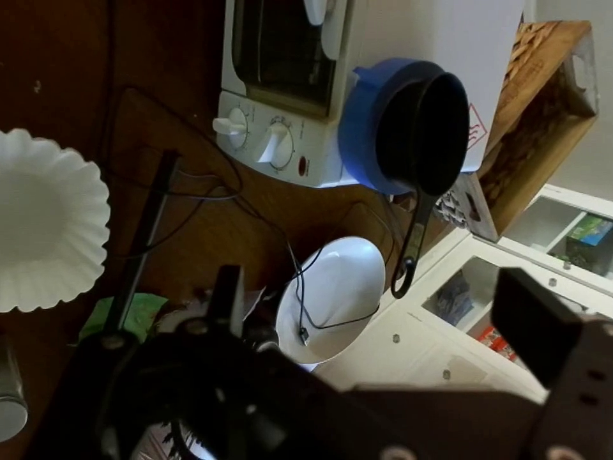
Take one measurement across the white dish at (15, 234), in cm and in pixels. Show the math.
Real span: about 15.5 cm
Edges: (12, 309), (16, 129)
Span in the image = sqrt((16 - 12)^2 + (309 - 129)^2) = 180 px
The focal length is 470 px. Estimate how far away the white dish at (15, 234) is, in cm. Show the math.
Distance = focal length * real span / span in the image = 470 * 15.5 / 180 = 40.5 cm
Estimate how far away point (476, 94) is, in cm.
45.0
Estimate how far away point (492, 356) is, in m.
1.797
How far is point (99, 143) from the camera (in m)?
0.462
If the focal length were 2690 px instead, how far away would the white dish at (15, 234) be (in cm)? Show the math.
Distance = focal length * real span / span in the image = 2690 * 15.5 / 180 = 231.6 cm
